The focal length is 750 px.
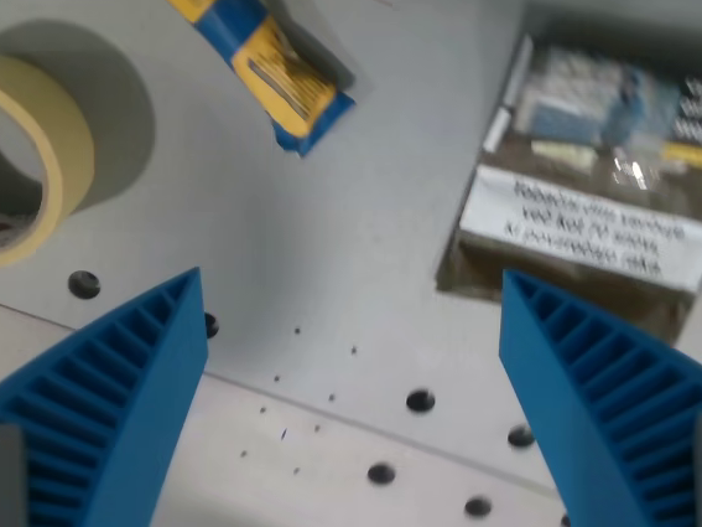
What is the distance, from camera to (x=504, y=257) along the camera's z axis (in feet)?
1.363

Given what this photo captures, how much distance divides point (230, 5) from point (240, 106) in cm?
6.0

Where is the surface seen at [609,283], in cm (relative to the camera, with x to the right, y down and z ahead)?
(14.5, 1.1, 41.9)

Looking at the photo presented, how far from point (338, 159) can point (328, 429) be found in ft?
0.573

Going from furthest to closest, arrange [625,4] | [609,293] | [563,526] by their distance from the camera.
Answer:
[563,526] > [609,293] > [625,4]

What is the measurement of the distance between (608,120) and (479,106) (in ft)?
0.211

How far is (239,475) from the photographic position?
48.3cm

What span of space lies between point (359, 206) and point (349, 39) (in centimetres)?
8.7

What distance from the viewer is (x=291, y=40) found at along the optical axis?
0.374m

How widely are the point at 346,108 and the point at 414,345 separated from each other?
0.151 metres

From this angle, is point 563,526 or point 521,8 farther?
point 563,526

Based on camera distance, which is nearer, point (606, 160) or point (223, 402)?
point (606, 160)

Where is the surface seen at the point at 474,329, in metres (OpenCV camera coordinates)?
(0.073, 0.039, 0.439)

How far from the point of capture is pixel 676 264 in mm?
416

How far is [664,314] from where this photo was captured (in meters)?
0.426

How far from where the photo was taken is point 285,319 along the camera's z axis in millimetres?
438

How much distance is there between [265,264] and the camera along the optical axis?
424mm

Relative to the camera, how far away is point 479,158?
0.398 m

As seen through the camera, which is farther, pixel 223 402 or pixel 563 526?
pixel 563 526

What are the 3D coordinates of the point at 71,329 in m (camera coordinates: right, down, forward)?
(-0.164, 0.039, 0.443)

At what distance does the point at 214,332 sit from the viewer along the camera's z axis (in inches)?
17.41

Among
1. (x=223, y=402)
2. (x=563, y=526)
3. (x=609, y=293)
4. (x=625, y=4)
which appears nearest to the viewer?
(x=625, y=4)

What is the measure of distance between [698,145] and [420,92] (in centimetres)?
13.6
